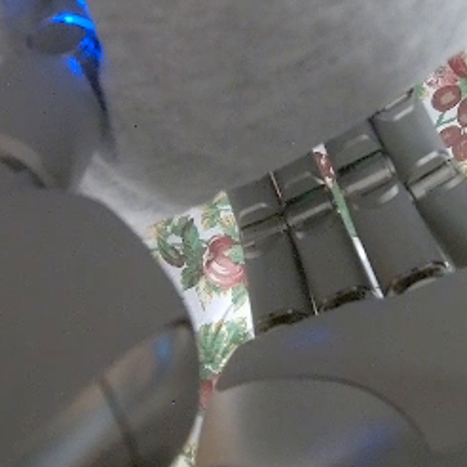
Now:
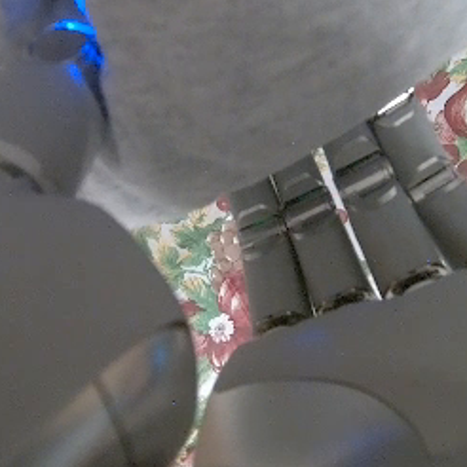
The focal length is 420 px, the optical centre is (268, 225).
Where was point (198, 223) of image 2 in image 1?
hidden
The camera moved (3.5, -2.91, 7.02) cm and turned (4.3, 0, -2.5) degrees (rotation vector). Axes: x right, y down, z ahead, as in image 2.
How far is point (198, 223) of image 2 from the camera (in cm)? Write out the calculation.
In image 1: hidden, so can't triangulate
Estimated depth ≈ 48.8 cm
